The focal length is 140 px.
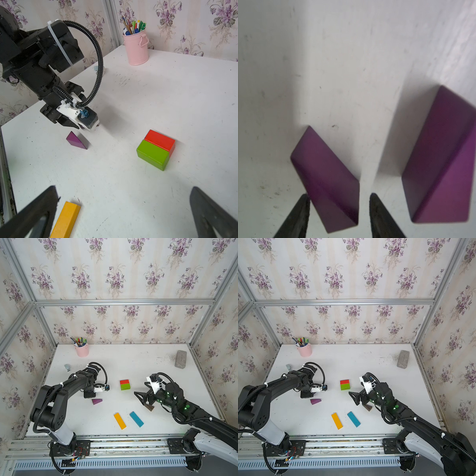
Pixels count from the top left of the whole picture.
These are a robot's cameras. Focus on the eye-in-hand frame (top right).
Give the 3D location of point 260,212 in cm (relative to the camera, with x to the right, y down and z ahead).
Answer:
(-10.4, 9.4, 14.5)

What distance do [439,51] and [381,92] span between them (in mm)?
30

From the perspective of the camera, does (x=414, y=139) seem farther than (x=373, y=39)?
Yes

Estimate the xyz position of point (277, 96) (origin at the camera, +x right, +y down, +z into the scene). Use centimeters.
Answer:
(-4.8, -1.3, 8.4)

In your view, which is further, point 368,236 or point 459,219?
point 368,236

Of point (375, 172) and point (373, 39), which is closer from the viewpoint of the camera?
point (373, 39)

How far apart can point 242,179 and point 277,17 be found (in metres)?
0.132

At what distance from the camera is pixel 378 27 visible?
6.7 cm

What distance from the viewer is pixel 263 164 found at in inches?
4.38

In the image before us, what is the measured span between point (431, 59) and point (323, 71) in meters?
0.053

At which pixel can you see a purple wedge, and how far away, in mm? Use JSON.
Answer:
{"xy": [328, 182], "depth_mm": 83}

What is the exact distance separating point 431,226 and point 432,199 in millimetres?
81

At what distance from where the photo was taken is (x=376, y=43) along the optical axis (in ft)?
0.227

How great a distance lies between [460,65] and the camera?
73mm

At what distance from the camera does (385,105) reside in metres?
0.083

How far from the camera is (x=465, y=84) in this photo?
0.251ft

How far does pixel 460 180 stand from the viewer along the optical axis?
6.7 cm

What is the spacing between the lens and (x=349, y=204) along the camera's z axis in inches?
3.56
